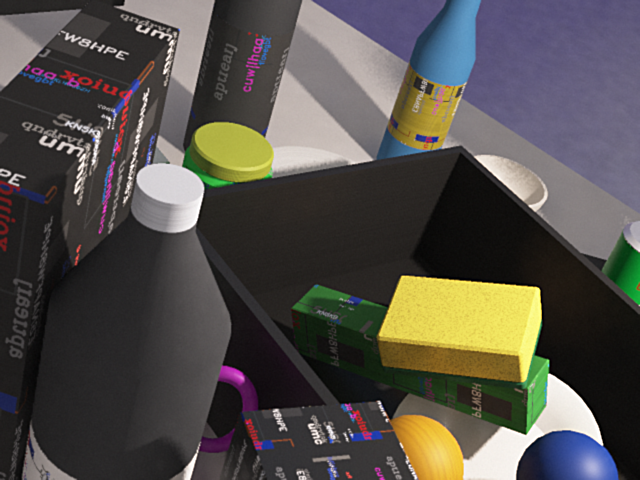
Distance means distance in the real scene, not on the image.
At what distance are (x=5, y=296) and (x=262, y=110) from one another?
0.55m

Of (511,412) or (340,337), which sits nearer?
(511,412)

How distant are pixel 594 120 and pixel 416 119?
6.928ft

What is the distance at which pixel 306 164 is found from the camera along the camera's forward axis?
43.46 inches

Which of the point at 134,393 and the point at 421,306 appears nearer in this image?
the point at 134,393

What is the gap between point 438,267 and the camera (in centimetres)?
103.1

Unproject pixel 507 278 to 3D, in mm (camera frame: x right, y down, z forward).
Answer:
(159, 33, 962)

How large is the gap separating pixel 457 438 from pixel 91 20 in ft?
1.33

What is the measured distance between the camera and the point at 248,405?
2.416ft

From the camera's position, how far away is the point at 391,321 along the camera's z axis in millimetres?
787

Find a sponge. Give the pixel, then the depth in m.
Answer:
(461, 331), 0.768 m

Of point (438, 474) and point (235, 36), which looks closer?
point (438, 474)

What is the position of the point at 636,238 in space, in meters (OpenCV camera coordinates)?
(0.256, -0.001, 0.915)

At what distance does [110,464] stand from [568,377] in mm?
487

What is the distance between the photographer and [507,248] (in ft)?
3.14

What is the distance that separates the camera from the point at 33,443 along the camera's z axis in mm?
572

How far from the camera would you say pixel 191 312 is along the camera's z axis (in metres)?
0.52

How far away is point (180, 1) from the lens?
1.34 metres
